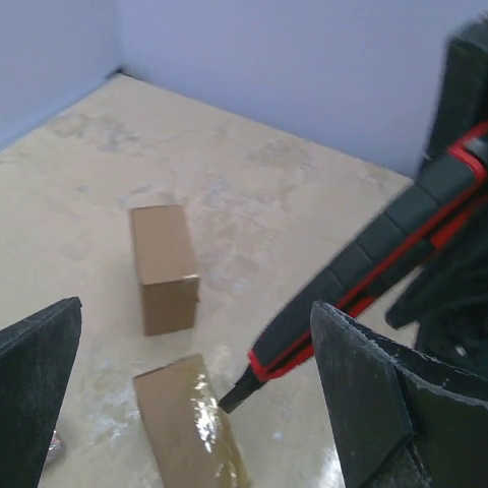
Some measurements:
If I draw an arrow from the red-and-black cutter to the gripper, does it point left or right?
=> left
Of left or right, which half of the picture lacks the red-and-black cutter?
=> left
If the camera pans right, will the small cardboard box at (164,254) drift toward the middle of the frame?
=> no
